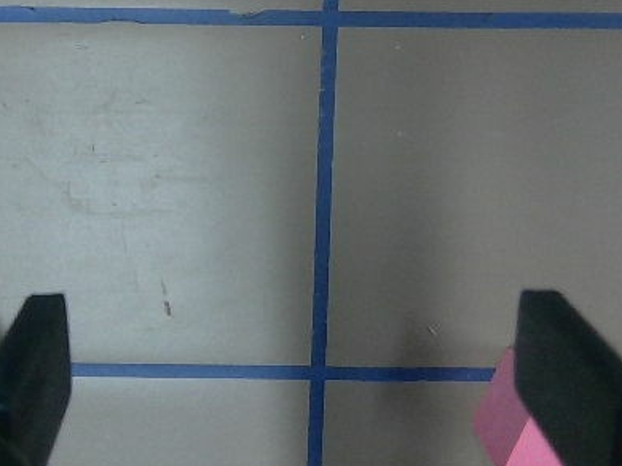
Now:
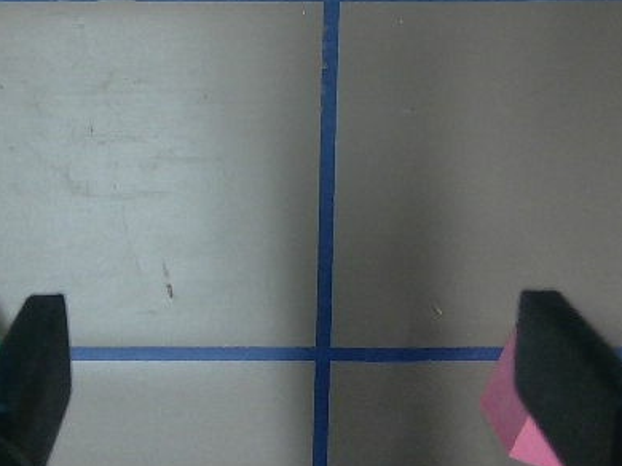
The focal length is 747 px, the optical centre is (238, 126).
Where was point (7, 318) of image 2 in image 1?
[6, 328]
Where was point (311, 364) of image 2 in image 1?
[306, 383]
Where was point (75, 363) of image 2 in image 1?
[74, 377]
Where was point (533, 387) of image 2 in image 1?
on the gripper
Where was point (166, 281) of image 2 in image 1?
[164, 299]
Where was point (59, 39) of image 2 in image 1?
[63, 59]
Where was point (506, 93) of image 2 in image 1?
[500, 118]
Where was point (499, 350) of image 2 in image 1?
[492, 371]
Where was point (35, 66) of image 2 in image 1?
[39, 85]
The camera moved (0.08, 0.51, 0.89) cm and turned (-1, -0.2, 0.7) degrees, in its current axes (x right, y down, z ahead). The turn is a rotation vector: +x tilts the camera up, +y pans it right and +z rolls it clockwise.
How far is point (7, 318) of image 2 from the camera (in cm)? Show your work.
Match in image 1: (6, 328)
Lens distortion: small
With the camera's turn undone = (6, 328) rotated by (1, 0.2, -0.7) degrees = (12, 317)
Disparity in x = 12 - 7 = 5 px, too small to triangulate
Depth ≈ 49.6 cm
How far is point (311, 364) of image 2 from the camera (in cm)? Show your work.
Match in image 1: (306, 383)
Lens distortion: small
With the camera's turn undone = (306, 383) rotated by (1, 0.2, -0.7) degrees = (311, 368)
Disparity in y = 368 - 364 = 4 px, too small to triangulate
Depth ≈ 49.9 cm
